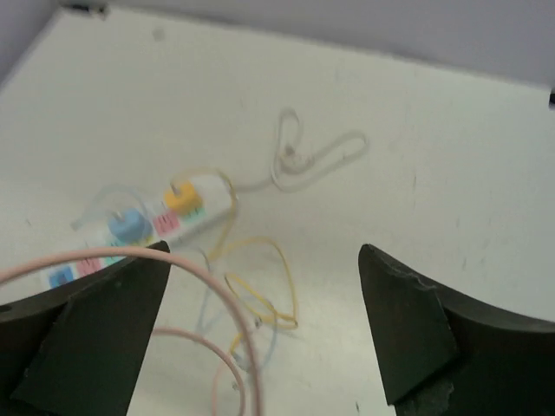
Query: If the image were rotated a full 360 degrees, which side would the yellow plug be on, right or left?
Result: Left
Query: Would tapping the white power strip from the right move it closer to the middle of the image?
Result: No
